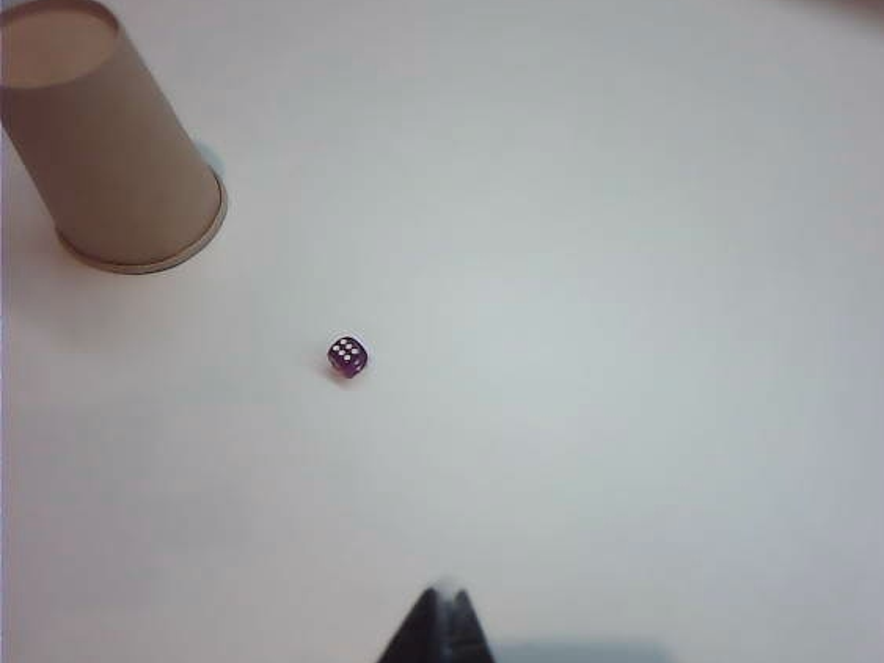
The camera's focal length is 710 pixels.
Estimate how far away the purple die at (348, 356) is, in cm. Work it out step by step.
Actual size ~ 1.7 cm
Opposite edges: (333, 341), (362, 370)
Apparent size = sqrt((362 - 333)**2 + (370 - 341)**2) = 41 px
Depth = focal length * actual size / apparent size = 710 * 1.7 / 41 = 29.4 cm
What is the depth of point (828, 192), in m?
0.367
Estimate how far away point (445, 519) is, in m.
0.269
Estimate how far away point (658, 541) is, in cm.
26.8
